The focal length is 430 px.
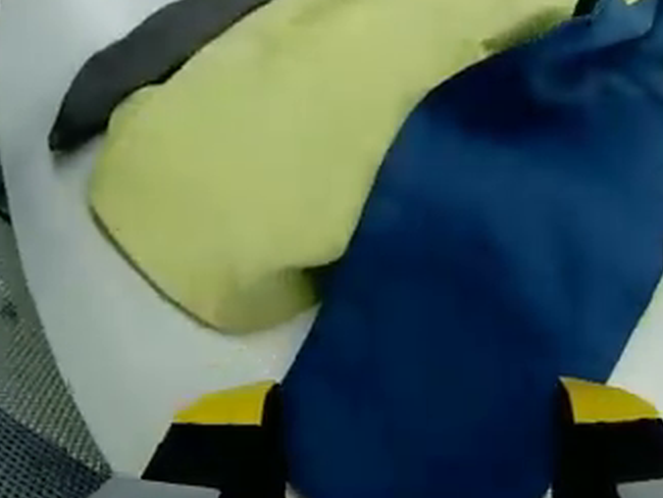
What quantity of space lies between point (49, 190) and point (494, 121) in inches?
9.20

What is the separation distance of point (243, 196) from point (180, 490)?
0.403 feet

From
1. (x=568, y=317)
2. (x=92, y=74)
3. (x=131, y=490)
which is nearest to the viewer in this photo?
(x=131, y=490)

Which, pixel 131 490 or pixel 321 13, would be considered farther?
pixel 321 13

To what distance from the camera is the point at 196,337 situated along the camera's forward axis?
0.151 m

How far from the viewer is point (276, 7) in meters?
0.245

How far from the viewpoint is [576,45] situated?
0.126 m

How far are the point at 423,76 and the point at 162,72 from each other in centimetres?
15.4

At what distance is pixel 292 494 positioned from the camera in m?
0.117

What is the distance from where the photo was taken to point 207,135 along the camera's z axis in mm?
196

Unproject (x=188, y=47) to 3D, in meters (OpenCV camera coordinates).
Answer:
(-0.094, -0.120, 0.239)

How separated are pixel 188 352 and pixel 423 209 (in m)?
0.097

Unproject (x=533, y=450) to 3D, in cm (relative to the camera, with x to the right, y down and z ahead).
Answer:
(5.5, 6.0, 10.6)

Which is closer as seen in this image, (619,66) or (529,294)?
(529,294)

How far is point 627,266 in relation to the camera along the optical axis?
0.396 feet

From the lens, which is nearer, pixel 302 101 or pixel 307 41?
pixel 302 101

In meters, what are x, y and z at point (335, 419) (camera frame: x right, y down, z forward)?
(0.000, 0.051, 0.124)

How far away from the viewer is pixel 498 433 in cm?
11.0

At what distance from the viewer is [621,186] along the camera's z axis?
133 millimetres

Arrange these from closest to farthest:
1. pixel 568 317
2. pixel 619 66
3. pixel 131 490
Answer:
1. pixel 131 490
2. pixel 568 317
3. pixel 619 66

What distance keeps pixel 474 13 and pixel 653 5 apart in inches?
5.42

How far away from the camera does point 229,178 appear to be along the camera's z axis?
181 millimetres

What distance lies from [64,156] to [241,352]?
17.8 centimetres
